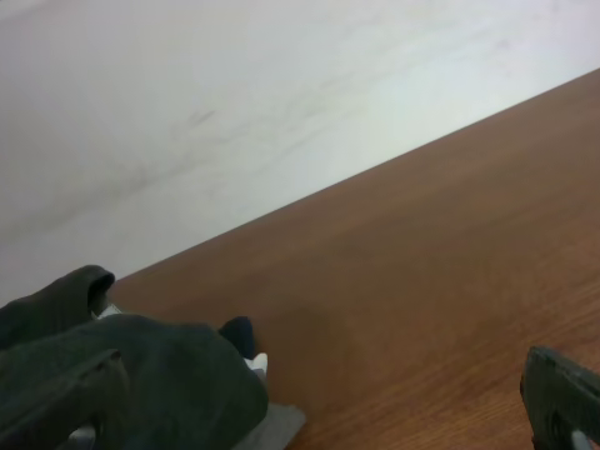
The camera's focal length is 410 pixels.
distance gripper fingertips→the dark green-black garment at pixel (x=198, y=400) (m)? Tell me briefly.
0.139m from the fingertips.

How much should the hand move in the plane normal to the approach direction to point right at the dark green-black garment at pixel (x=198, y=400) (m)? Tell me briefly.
Move the gripper 0.066m to the left and 0.098m down.

